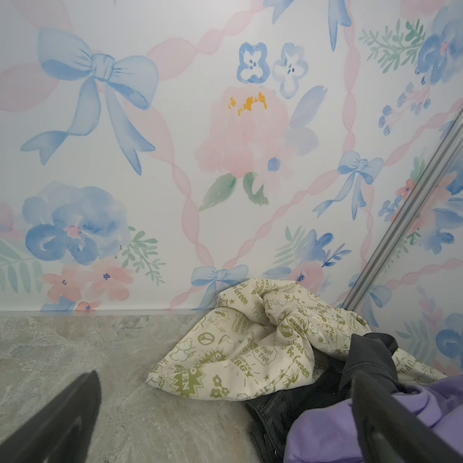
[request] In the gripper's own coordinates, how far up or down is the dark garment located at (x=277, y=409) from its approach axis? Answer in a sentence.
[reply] From the hand camera's perspective, the dark garment located at (x=277, y=409) is offset from the gripper centerline by 11.7 inches down.
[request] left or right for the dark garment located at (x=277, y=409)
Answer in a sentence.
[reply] For alignment with the dark garment located at (x=277, y=409), the direction of travel is right.
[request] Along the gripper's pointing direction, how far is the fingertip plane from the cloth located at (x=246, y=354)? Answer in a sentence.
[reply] The forward distance from the fingertips along the approach axis to the cloth located at (x=246, y=354) is 9.9 inches.
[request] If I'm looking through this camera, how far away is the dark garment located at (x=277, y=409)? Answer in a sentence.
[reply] The distance from the camera to the dark garment located at (x=277, y=409) comes out to 15.1 inches.
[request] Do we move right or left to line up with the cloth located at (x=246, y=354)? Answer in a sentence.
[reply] To grasp the cloth located at (x=246, y=354), the jaws have to slide right.
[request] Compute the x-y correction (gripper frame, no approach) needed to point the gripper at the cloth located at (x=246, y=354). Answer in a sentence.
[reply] The alignment correction needed for the cloth located at (x=246, y=354) in the gripper's frame is 1.7 inches right and 11.0 inches down.
